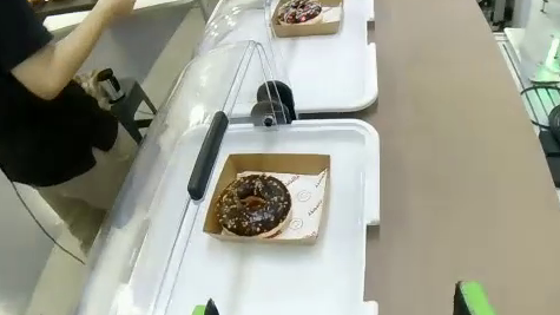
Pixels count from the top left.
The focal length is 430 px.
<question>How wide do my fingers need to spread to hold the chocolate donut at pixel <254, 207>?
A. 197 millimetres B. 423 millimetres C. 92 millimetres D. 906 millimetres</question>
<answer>C</answer>
